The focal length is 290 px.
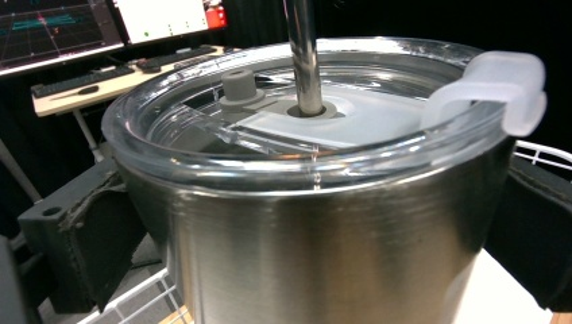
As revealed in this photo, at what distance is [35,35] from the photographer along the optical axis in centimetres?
135.6

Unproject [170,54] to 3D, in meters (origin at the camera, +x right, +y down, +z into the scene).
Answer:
(-0.670, -0.624, 1.691)

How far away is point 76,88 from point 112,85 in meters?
0.184

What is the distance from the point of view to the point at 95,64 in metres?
1.555

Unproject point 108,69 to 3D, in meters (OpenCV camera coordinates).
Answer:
(-0.948, -0.495, 1.551)

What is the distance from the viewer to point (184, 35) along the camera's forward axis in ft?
5.619

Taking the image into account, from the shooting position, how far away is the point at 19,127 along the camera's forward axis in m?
1.485

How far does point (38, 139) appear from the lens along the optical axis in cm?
154.8

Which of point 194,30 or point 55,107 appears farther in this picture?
point 194,30

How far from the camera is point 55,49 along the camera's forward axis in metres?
1.412

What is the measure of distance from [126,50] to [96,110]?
0.363 metres

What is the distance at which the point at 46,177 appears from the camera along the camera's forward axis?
1637 millimetres

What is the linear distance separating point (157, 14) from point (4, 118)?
0.915 m

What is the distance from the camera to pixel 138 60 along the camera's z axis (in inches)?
64.56

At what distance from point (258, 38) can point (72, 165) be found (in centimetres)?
138.7

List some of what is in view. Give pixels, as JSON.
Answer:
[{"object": "brushed stainless steel tumbler", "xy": [324, 249]}]

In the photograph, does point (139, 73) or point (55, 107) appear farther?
point (139, 73)
